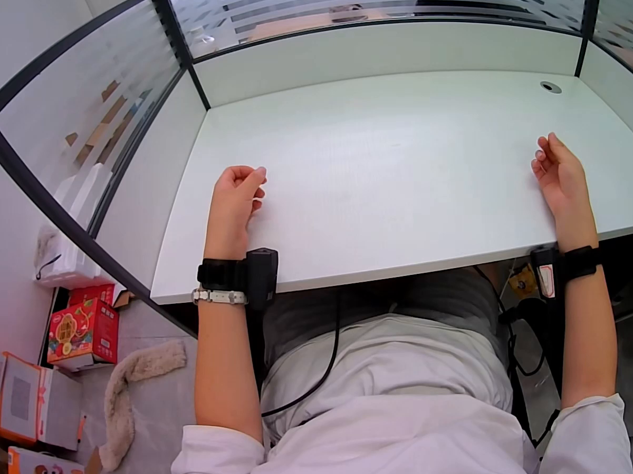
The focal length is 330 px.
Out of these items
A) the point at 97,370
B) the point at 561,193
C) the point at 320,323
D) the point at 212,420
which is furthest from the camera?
the point at 97,370

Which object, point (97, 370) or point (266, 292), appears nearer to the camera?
point (266, 292)

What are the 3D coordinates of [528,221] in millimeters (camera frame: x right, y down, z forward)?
(434, -35, 564)

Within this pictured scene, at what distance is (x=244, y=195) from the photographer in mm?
398

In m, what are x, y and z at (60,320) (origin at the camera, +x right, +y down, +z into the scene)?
(-1.284, 0.395, 1.199)

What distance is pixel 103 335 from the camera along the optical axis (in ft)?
3.914

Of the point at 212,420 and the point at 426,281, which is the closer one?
the point at 212,420

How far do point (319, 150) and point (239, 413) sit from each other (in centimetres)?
55.0

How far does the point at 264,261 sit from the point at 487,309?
36.8cm

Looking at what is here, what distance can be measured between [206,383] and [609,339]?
482 mm

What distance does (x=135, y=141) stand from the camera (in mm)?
433

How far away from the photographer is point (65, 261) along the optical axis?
129.9cm

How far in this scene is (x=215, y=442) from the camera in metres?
0.277

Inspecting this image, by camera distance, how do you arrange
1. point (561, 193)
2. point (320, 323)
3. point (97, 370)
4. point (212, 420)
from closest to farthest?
point (212, 420), point (561, 193), point (320, 323), point (97, 370)

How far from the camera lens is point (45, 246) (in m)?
1.200

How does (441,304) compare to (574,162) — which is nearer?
(574,162)

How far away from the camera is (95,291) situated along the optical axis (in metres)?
1.456

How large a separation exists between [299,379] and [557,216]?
0.419 m

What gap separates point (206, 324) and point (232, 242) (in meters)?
0.101

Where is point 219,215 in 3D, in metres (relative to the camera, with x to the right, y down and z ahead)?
(-0.118, -0.026, 0.382)

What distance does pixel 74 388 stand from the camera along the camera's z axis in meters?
1.106

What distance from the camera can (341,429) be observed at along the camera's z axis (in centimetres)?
29.2

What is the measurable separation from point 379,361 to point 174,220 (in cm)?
40.2
